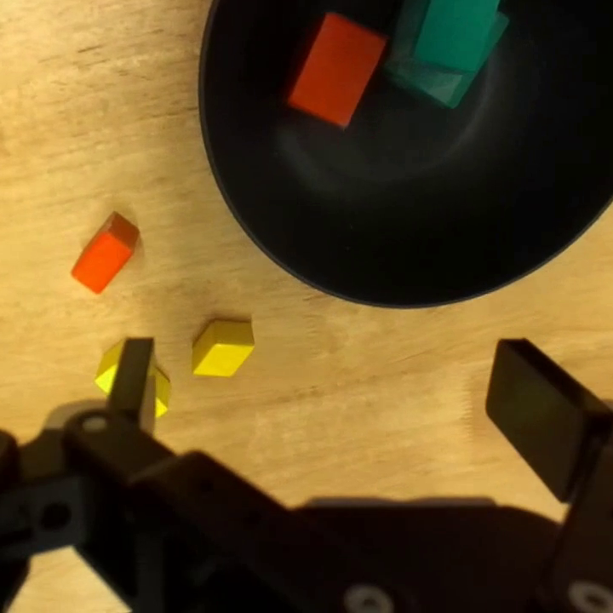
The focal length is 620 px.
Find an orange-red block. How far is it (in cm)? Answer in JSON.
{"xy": [105, 255], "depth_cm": 28.1}
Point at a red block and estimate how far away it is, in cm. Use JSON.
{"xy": [338, 69], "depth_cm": 24.5}
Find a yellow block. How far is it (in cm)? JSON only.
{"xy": [223, 348], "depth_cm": 30.7}
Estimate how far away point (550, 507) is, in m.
0.386
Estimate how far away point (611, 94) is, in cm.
24.4
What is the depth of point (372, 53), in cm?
24.3
